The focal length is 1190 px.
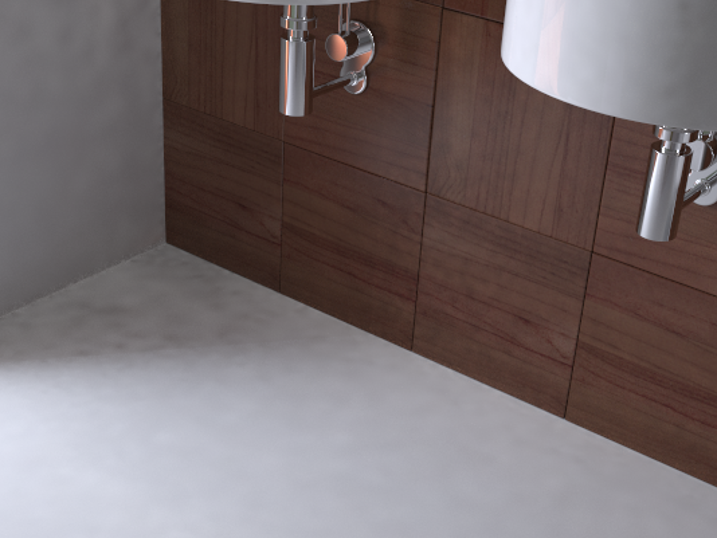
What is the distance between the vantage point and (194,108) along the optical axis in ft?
7.51

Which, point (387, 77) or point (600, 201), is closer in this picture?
point (600, 201)

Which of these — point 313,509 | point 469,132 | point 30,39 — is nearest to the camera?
point 313,509

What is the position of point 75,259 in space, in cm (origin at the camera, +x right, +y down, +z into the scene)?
(-54, -2, 229)

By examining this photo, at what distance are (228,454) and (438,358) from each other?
17.7 inches

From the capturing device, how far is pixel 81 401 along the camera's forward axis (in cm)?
197

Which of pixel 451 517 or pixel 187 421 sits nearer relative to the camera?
pixel 451 517

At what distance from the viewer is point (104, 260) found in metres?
2.36

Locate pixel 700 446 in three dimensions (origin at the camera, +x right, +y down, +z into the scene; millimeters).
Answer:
(533, 276, 1845)

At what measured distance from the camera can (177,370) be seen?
2065 millimetres

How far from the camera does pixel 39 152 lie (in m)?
2.13

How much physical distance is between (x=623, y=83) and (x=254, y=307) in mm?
1151

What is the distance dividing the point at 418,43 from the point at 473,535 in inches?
30.5

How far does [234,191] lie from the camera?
7.55 ft

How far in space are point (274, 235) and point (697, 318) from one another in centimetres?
85

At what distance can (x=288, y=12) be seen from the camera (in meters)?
1.82

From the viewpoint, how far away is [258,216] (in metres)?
2.28

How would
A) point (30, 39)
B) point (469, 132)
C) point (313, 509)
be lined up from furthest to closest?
point (30, 39) → point (469, 132) → point (313, 509)

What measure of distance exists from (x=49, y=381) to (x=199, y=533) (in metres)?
0.47

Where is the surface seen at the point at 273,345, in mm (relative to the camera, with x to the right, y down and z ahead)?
(-154, 138, 2154)

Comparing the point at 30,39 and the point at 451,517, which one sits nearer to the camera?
the point at 451,517

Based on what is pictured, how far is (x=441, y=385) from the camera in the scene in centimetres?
207

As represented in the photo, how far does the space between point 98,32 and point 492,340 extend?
2.93ft
